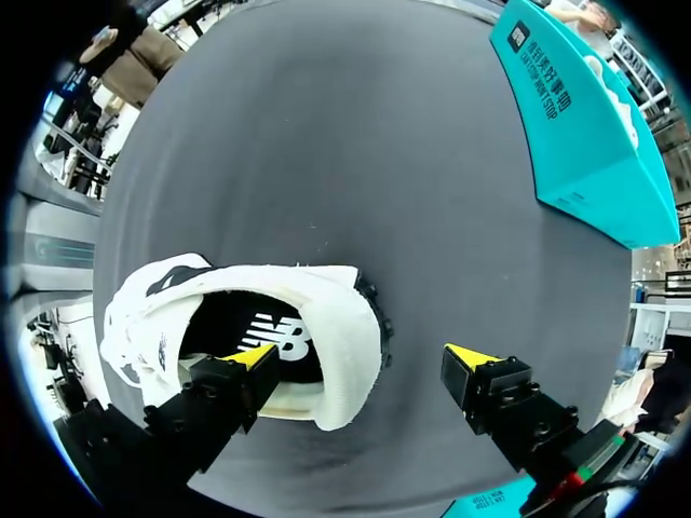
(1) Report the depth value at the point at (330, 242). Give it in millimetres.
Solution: The camera is 180 millimetres from the point at (330, 242).
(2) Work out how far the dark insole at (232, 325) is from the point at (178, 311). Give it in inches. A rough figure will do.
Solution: That's roughly 2 inches.
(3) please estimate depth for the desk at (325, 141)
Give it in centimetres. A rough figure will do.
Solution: It's 19 centimetres away.
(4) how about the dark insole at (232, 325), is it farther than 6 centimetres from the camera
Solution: yes
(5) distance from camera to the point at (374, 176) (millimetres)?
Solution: About 184 millimetres.
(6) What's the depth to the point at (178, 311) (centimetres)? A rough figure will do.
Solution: The camera is 9 centimetres from the point at (178, 311).
